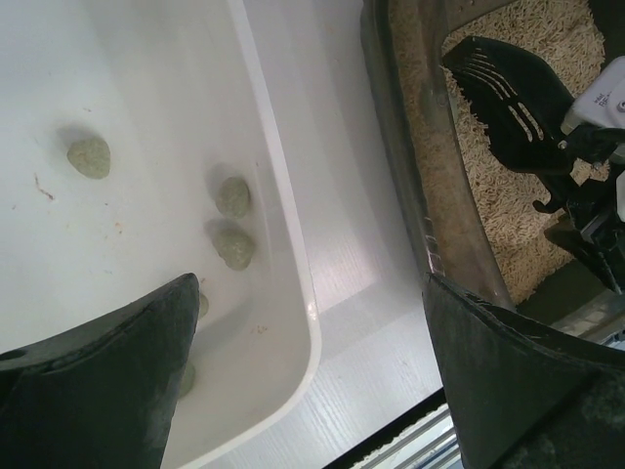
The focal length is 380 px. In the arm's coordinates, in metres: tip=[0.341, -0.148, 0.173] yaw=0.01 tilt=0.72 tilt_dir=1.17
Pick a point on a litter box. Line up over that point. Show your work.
Litter box: pixel (445, 232)
Spot straight below the gripper: (248, 219)
Offset right in the image ≈ 0.131 m
Offset up in the image ≈ -0.008 m
Image right, in the arm's axes = (cos(yaw), sin(yaw)) = (cos(0.01), sin(0.01)) = (1.000, 0.010)
Image up, in the arm's axes = (-sin(yaw), cos(yaw)) = (-0.010, 1.000)
Move = offset right × image right + offset up × image up = 0.131 × (1.000, 0.010) + (-0.008) × (-0.010, 1.000) = (0.131, -0.007) m
Target = tip + move = (0.341, -0.148) + (0.131, -0.007) = (0.472, -0.155) m
Distance to move = √(0.131² + (-0.007)²) = 0.131 m
Already lined up (within 0.02 m)? 0.131 ≥ 0.02, so no
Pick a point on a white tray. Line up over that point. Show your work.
White tray: pixel (159, 77)
Spot straight below the gripper: (248, 219)
Offset right in the image ≈ -0.053 m
Offset up in the image ≈ 0.099 m
Image right, in the arm's axes = (cos(yaw), sin(yaw)) = (cos(0.01), sin(0.01)) = (1.000, 0.010)
Image up, in the arm's axes = (-sin(yaw), cos(yaw)) = (-0.010, 1.000)
Move = offset right × image right + offset up × image up = -0.053 × (1.000, 0.010) + 0.099 × (-0.010, 1.000) = (-0.054, 0.098) m
Target = tip + move = (0.341, -0.148) + (-0.054, 0.098) = (0.287, -0.050) m
Distance to move = √((-0.054)² + 0.098²) = 0.112 m
Already lined up (within 0.02 m)? 0.112 ≥ 0.02, so no
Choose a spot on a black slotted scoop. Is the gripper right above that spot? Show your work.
Black slotted scoop: pixel (502, 93)
Spot straight below the gripper: (248, 219)
Offset right in the image ≈ 0.163 m
Offset up in the image ≈ 0.086 m
Image right, in the arm's axes = (cos(yaw), sin(yaw)) = (cos(0.01), sin(0.01)) = (1.000, 0.010)
Image up, in the arm's axes = (-sin(yaw), cos(yaw)) = (-0.010, 1.000)
Move = offset right × image right + offset up × image up = 0.163 × (1.000, 0.010) + 0.086 × (-0.010, 1.000) = (0.162, 0.088) m
Target = tip + move = (0.341, -0.148) + (0.162, 0.088) = (0.503, -0.060) m
Distance to move = √(0.162² + 0.088²) = 0.184 m
Lined up (within 0.02 m)? 0.184 ≥ 0.02, so no
